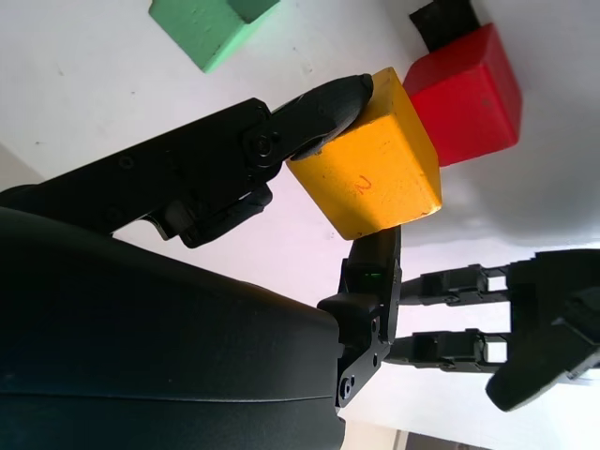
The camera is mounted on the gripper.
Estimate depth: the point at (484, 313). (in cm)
The camera is 38.3 cm from the point at (484, 313).
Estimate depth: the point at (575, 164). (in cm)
The camera is 22.9 cm from the point at (575, 164).
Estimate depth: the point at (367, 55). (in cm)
The camera is 23.1 cm from the point at (367, 55).
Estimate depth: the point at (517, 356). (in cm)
The camera is 17.5 cm from the point at (517, 356).
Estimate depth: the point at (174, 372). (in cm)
The camera is 5.8 cm from the point at (174, 372).
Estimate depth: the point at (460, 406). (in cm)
The camera is 57.2 cm from the point at (460, 406).
